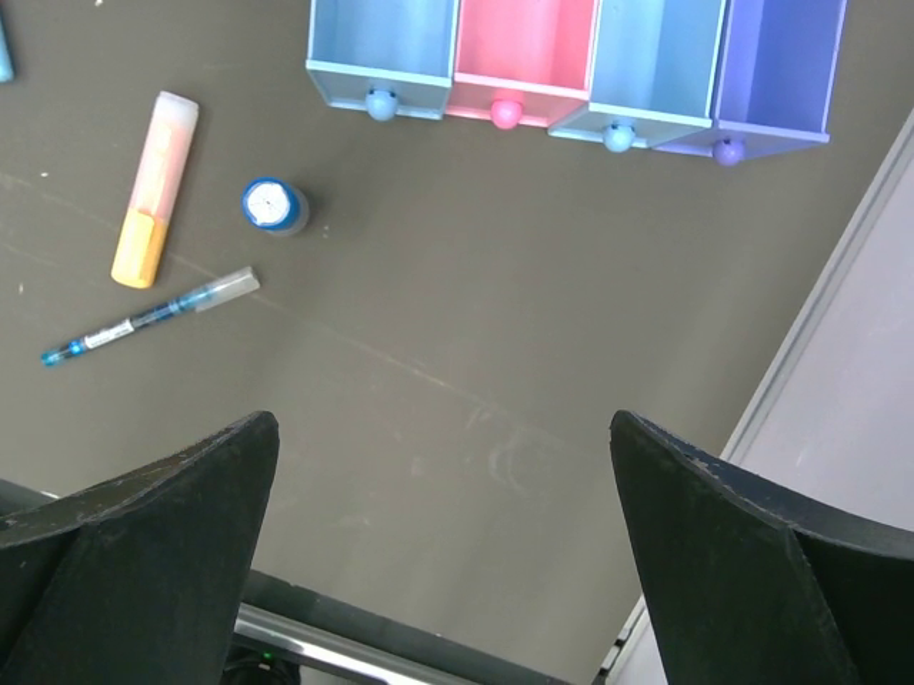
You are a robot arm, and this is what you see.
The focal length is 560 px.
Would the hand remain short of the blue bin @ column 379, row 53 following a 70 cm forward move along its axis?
No
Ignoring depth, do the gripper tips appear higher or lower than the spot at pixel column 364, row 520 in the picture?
Higher
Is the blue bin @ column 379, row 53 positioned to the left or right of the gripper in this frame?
Left
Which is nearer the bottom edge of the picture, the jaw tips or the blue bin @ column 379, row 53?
The jaw tips
